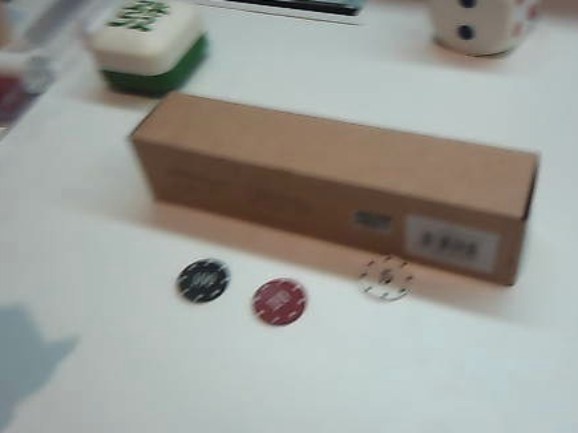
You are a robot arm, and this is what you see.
Input: What is the Euclidean distance between pixel (x=209, y=388) and pixel (x=570, y=368)? (Unit: inches)
Output: 9
Input: How far from the camera would you say pixel (x=130, y=373) is? (Unit: inches)
Output: 16
Input: Need the farther of pixel (x=209, y=388) and pixel (x=541, y=118) from the camera.
Output: pixel (x=541, y=118)
Input: So how far away from us is pixel (x=479, y=93) in this picture? (Unit: inches)
Output: 22
Input: Pixel (x=558, y=83) or pixel (x=570, y=368), which one's closer?
Output: pixel (x=570, y=368)
Input: I want to know how far pixel (x=231, y=157) is from the camera. (Unit: inches)
Output: 17
Input: Pixel (x=231, y=157) to pixel (x=479, y=93), how far? (Unit: inches)
Output: 10
Input: Any idea how far pixel (x=558, y=83) is from pixel (x=130, y=373)? (Unit: inches)
Output: 17
